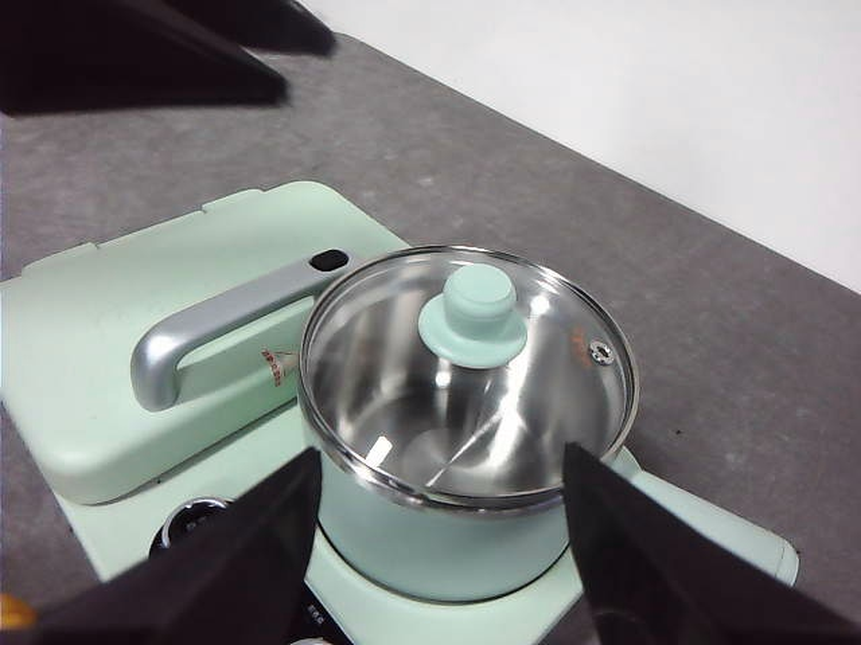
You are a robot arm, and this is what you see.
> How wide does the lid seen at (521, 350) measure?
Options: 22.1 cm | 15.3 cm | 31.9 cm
15.3 cm
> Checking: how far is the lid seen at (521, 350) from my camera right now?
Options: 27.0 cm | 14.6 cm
27.0 cm
